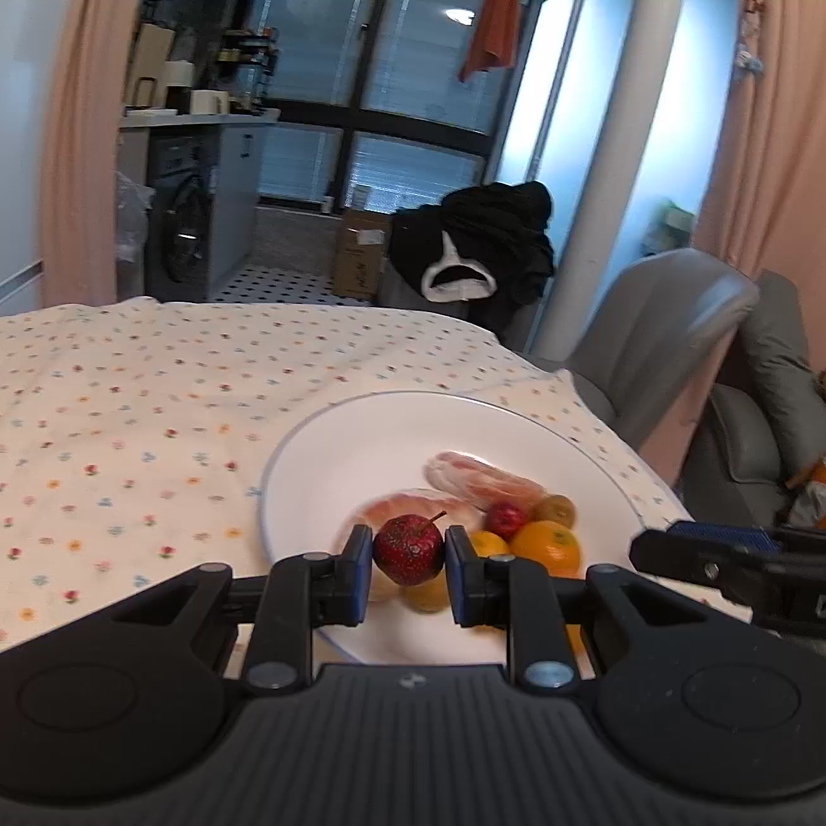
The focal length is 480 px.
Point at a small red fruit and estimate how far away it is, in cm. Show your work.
Pixel: (406, 546)
Opposite edges: (408, 514), (408, 586)
Apparent span = 586 − 514 = 72 px
Physical span ≈ 2.2 cm
Depth = focal length × physical span ÷ apparent span = 480 × 2.2 ÷ 72 = 14.7 cm
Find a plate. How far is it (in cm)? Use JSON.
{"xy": [364, 448], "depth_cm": 27.6}
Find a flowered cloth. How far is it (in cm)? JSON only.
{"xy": [89, 454], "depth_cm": 23.9}
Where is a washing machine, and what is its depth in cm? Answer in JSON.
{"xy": [180, 162], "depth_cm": 135.4}
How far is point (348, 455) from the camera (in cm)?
26.7
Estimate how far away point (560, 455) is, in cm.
29.8
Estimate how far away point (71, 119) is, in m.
0.691
